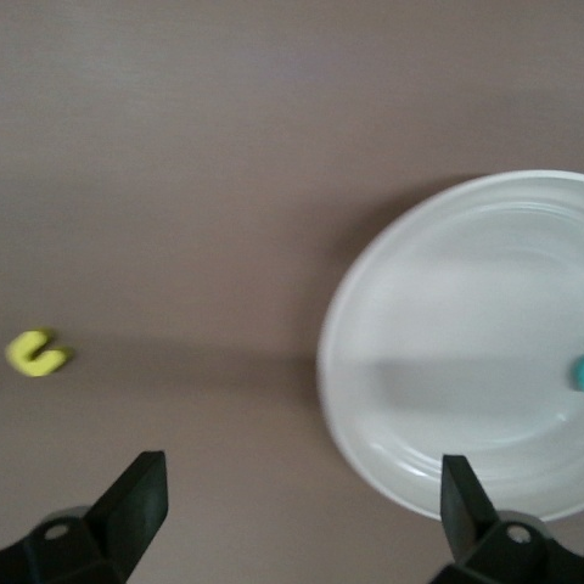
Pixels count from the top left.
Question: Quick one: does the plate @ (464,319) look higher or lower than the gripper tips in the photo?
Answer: higher

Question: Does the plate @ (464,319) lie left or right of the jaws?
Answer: right

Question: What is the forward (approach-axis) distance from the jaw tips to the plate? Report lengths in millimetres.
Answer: roughly 94 mm

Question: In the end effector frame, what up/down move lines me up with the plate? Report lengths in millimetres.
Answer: 35 mm up

